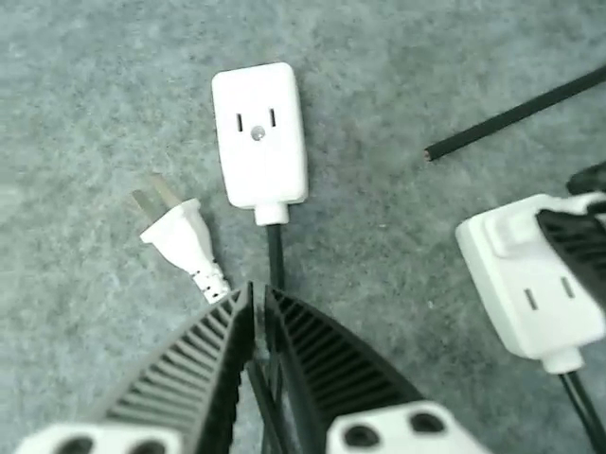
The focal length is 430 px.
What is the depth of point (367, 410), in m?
0.08
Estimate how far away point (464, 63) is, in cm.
15.6
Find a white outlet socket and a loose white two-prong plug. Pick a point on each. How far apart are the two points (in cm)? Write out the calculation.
White outlet socket: at (258, 132), depth ≈ 14.2 cm
Loose white two-prong plug: at (181, 232), depth ≈ 14.5 cm
Offset across the image ≈ 4.2 cm
Depth offset = 14.5 − 14.2 = 0.3 cm
Total distance = √(offset across the image² + depth offset²) = √(4.2² + 0.3²) = 4.2 cm
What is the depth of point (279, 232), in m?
0.15
